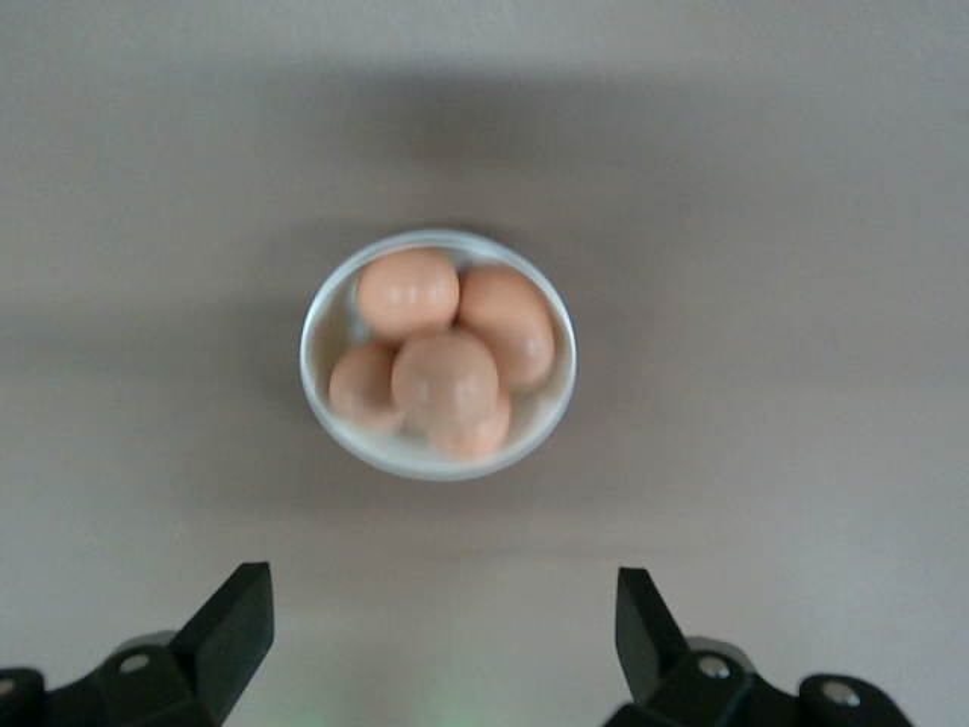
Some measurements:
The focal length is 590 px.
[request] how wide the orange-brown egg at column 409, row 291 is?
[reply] About 4.4 centimeters.
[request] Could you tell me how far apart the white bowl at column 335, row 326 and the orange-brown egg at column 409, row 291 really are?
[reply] About 4.7 centimeters.
